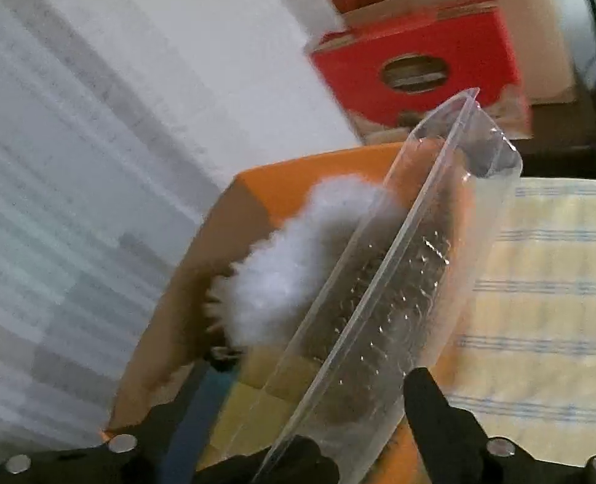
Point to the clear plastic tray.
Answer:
[398,294]

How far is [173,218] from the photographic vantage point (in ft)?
1.608

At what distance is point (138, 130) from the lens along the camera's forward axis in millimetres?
393

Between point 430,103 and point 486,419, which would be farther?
point 430,103

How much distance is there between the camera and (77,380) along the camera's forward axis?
46.2cm

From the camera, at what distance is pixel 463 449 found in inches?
2.66

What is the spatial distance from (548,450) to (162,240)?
0.501 meters

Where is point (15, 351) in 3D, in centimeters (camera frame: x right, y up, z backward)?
(-39.2, -14.1, -39.5)

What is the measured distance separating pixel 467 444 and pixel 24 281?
524 millimetres

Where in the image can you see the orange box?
(170,355)

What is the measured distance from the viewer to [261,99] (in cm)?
47.1

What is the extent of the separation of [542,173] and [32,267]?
2.579ft

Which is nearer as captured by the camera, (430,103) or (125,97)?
(125,97)

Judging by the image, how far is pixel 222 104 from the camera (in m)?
0.430

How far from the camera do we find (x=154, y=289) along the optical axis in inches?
20.88

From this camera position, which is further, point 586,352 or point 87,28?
point 87,28

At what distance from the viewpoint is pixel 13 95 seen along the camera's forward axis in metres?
0.308

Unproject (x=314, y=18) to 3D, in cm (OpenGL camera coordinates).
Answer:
(2.7, 40.5, -59.5)

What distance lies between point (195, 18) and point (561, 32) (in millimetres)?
552
